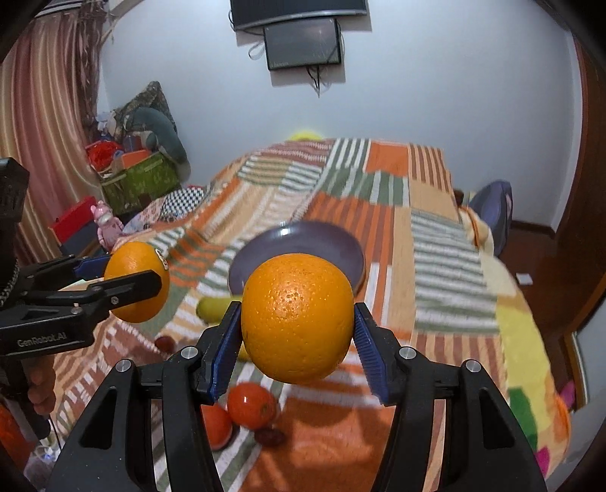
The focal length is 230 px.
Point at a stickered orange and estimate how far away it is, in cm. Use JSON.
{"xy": [297, 299], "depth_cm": 9.7}
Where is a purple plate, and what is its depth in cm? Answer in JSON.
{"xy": [322, 240], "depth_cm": 36.2}
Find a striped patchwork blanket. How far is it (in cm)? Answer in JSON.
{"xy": [449, 299], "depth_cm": 24.9}
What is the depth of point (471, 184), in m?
1.16
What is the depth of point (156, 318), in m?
0.29
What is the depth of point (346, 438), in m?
0.15
